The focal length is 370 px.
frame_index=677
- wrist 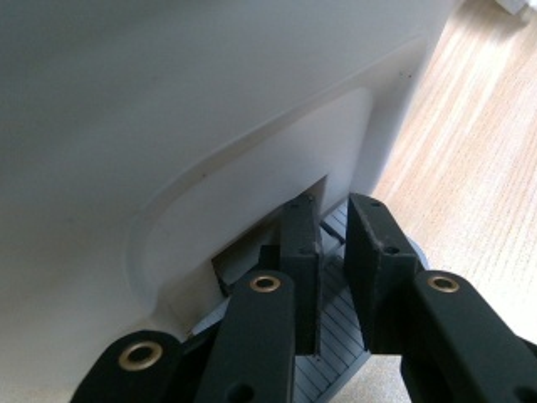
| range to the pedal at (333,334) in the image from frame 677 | 3.5 inches |
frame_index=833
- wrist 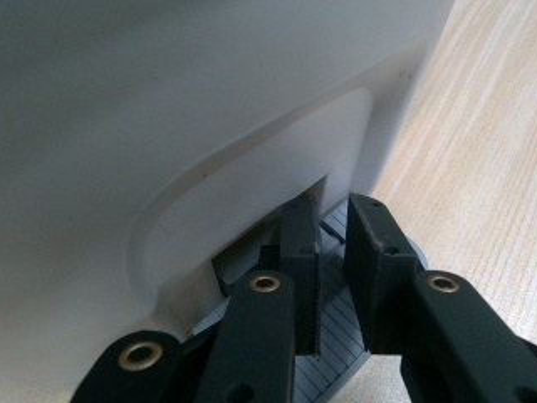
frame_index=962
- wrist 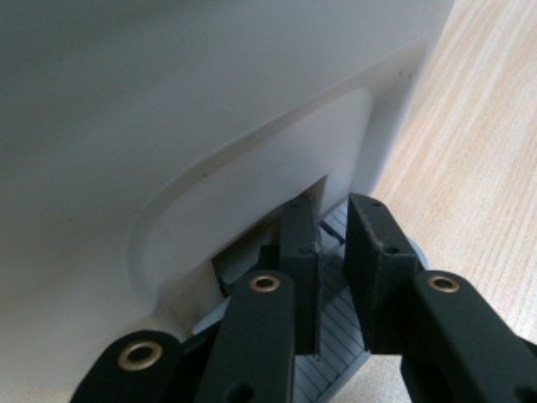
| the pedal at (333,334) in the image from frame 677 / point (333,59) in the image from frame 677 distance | 2.5 inches |
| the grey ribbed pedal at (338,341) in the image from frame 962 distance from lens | 3.5 inches |
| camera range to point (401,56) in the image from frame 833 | 2.9 inches |
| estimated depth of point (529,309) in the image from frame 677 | 4.3 inches |
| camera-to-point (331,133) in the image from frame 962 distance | 3.1 inches |
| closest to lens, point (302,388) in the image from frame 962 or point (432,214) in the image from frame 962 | point (302,388) in the image from frame 962 |
